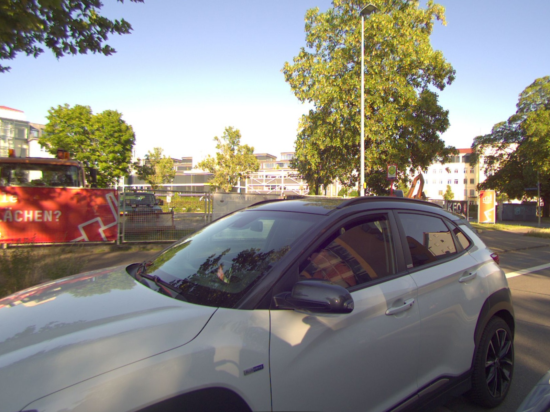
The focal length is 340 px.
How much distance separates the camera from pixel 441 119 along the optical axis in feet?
49.4

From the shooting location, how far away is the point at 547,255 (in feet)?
35.9

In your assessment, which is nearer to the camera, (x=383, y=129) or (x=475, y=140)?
(x=383, y=129)

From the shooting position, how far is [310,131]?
17.8m

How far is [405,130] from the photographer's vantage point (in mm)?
18931

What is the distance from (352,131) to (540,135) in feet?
40.7

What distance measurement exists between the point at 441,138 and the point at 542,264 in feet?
28.7

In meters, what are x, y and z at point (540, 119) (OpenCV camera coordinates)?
(16.26, -5.07, 20.35)

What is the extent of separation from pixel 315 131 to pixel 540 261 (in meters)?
10.8

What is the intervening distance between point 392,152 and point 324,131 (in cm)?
329

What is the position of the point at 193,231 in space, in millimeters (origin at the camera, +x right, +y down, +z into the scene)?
(-665, 199, 2808)

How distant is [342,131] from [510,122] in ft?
106

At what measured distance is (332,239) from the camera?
3.74 m

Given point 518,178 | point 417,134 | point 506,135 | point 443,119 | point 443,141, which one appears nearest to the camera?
point 443,119

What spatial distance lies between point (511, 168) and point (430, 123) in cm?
3328

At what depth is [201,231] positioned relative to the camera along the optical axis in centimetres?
257

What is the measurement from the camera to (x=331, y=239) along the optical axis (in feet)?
12.3

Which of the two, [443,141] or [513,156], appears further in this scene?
[513,156]

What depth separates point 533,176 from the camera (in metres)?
32.5

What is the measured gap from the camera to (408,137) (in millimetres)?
17780

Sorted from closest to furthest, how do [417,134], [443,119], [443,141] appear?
[443,119] < [443,141] < [417,134]

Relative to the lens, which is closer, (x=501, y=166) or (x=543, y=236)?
(x=543, y=236)

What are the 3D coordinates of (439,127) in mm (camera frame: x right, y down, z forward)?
(7350, -3382, 14942)
